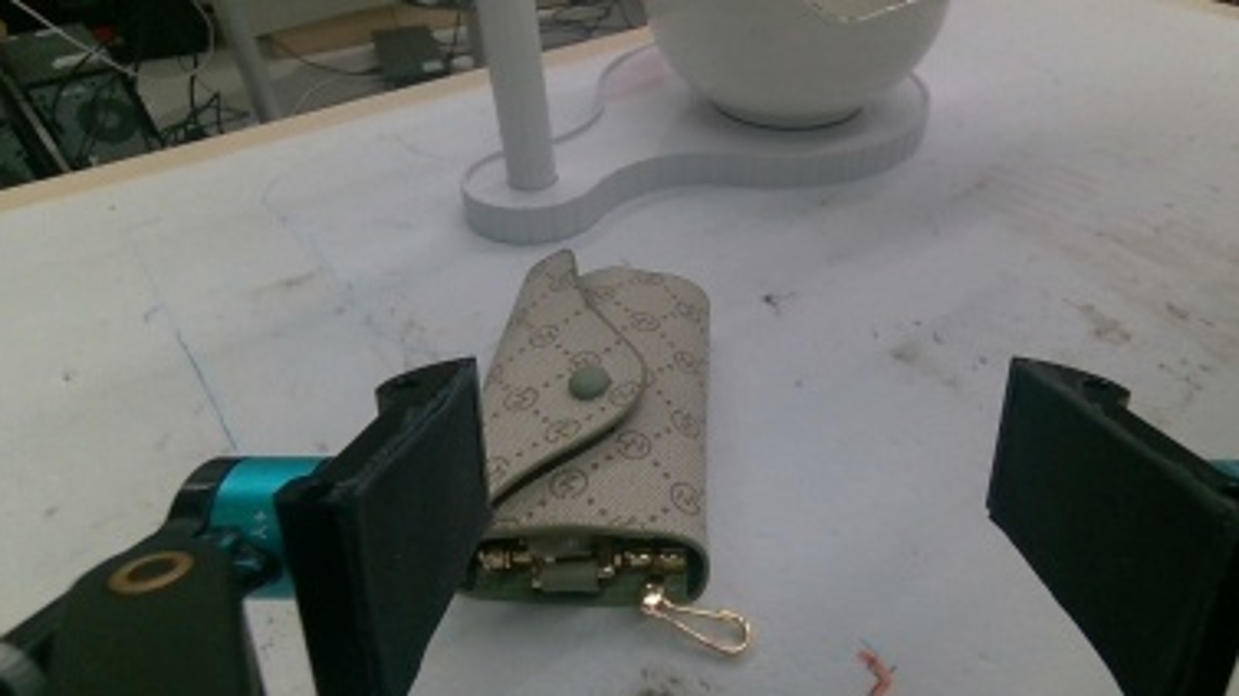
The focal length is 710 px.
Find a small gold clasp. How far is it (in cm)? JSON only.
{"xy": [658, 609], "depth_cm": 16.5}
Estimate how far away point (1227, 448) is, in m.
0.206
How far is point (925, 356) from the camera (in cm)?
23.5
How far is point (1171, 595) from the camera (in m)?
0.073
